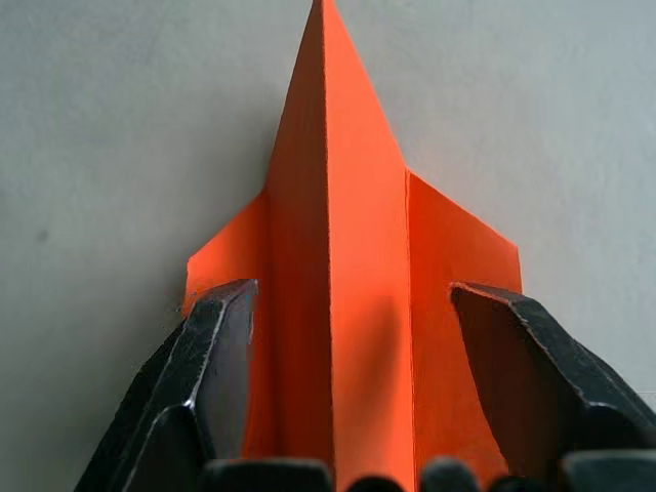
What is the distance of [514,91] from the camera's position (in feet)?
0.45

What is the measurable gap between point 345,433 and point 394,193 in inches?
2.86

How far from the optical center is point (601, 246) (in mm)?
124

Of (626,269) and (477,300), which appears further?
(626,269)

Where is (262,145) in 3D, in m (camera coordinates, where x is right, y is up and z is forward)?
(-0.023, 0.034, 0.140)

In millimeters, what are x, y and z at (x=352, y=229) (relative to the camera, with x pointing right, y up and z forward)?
(6, 3, 94)

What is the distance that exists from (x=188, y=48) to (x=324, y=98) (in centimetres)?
8.7

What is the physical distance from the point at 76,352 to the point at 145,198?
57 mm

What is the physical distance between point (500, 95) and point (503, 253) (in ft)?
0.18

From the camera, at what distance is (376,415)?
9.6 centimetres

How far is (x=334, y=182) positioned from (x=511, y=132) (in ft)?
0.26

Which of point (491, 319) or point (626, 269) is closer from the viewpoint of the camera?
point (491, 319)

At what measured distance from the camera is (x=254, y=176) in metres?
0.14

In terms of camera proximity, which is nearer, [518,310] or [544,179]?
[518,310]

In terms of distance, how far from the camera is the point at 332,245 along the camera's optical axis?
3.34 inches

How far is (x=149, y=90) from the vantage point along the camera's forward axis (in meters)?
0.15

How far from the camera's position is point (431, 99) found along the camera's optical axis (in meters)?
0.14

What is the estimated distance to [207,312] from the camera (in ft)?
0.25

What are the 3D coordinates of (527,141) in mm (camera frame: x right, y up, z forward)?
(66, 34, 132)

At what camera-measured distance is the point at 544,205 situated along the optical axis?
127 mm

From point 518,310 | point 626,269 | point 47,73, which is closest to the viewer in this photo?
point 518,310

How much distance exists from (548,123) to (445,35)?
0.05m

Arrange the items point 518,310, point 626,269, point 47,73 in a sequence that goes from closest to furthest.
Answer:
point 518,310
point 626,269
point 47,73
